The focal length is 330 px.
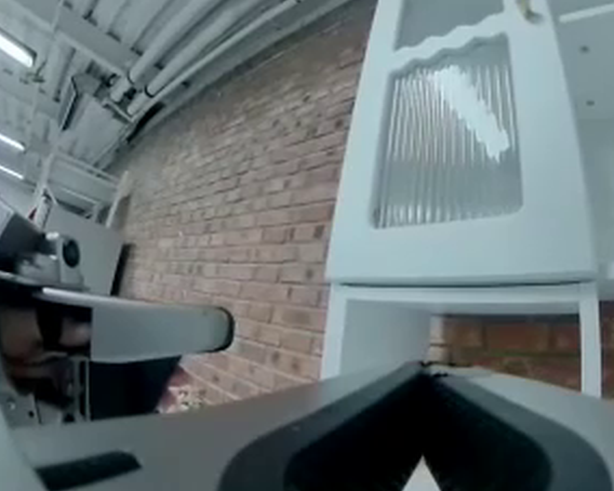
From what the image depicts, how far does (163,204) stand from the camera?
1.940 meters

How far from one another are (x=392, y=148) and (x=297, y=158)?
0.739 m

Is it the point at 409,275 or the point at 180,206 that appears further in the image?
the point at 180,206

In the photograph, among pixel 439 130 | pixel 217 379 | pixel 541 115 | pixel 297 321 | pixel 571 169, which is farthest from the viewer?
pixel 217 379

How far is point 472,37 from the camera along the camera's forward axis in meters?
0.328

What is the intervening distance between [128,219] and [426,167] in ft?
8.395

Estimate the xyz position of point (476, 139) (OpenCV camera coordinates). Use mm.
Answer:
(179, -115, 306)

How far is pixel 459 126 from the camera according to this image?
0.326m

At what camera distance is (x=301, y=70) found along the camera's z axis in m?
1.294

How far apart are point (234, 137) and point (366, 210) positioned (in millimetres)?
1283

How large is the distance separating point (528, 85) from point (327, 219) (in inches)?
26.78

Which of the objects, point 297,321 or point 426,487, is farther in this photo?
point 297,321

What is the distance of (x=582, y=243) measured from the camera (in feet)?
0.652

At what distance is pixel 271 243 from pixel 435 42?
794mm

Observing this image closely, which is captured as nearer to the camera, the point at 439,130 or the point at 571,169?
the point at 571,169

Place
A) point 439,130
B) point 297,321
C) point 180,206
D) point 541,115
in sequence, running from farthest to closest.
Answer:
1. point 180,206
2. point 297,321
3. point 439,130
4. point 541,115

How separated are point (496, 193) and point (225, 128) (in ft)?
5.134

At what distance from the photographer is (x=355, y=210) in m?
0.399

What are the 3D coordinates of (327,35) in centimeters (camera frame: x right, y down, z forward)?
(3.8, -89.1, 125.1)

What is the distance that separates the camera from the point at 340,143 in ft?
3.150

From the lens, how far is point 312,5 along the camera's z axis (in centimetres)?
138.4

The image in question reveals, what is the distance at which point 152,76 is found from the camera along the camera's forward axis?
90.62 inches

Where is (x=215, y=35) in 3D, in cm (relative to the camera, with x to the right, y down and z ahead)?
(-56.3, -109.3, 162.1)
